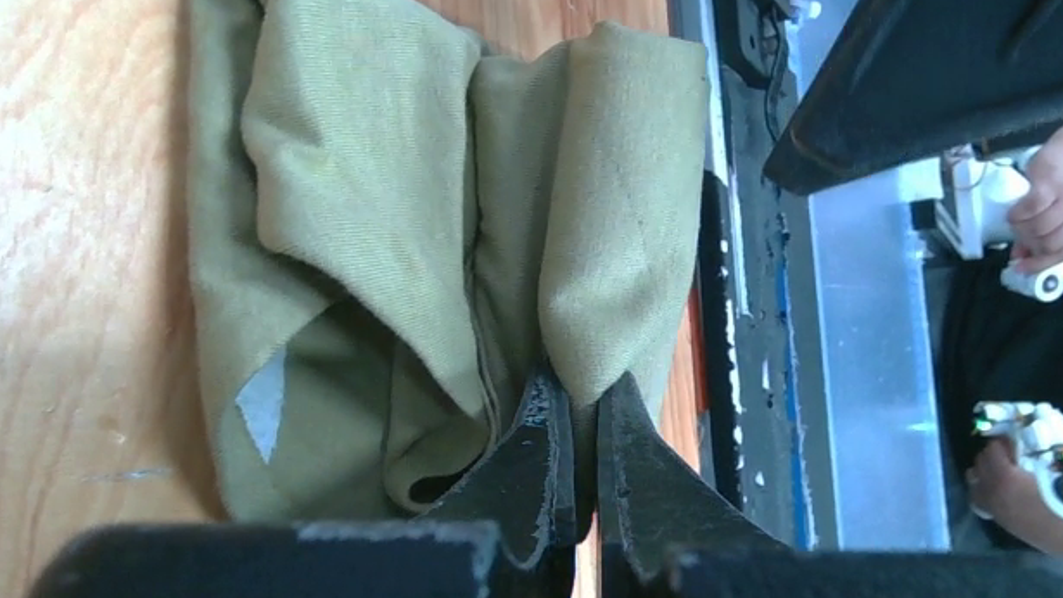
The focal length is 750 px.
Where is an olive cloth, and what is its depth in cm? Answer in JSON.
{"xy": [445, 189], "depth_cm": 12.7}
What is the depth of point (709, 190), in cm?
28.7
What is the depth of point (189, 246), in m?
0.102
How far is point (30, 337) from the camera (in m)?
0.085
